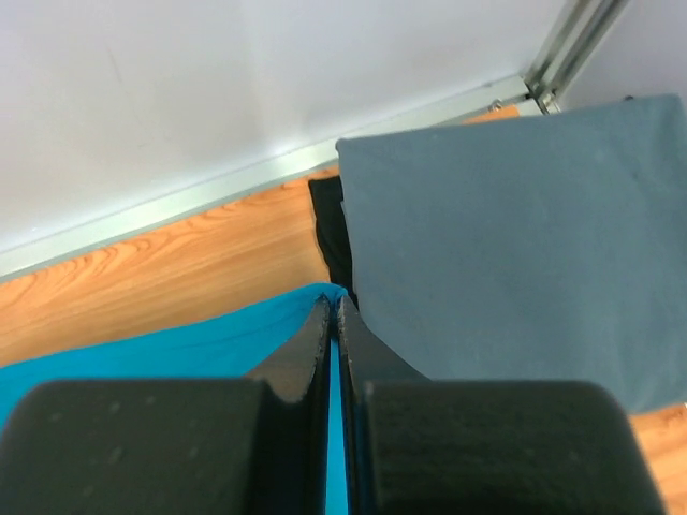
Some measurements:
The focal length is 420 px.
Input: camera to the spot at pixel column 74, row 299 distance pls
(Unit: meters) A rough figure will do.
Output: Approximately 0.34 m.
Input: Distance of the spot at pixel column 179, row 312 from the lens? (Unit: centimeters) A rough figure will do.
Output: It's roughly 34 cm from the lens.
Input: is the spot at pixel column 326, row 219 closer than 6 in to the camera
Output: No.
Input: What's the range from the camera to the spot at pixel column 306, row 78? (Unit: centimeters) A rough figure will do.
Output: It's roughly 31 cm from the lens.
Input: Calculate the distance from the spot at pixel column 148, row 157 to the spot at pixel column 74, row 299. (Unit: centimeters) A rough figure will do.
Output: Around 14 cm, point to point.
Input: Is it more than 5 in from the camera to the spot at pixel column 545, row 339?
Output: Yes.
